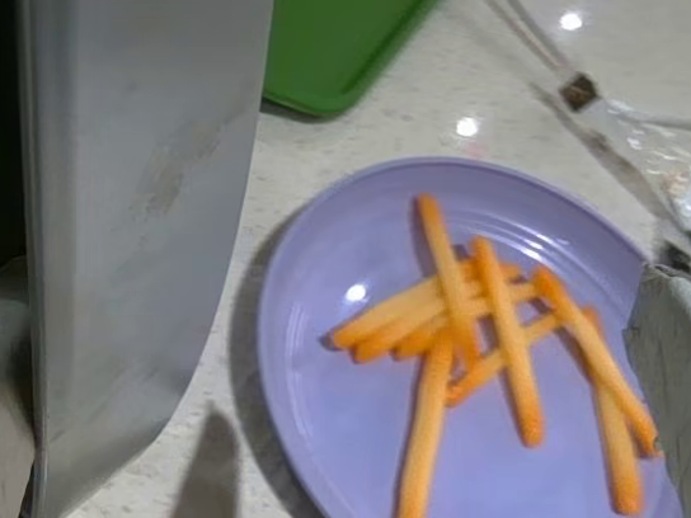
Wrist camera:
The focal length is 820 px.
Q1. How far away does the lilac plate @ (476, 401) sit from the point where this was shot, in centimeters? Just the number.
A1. 32.4

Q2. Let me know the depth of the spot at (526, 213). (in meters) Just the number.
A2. 0.373

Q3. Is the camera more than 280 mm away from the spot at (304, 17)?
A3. yes

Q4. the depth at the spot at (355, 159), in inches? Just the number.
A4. 14.9

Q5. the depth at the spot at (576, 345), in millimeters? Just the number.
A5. 356

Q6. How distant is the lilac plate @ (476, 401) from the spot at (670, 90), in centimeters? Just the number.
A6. 25.0

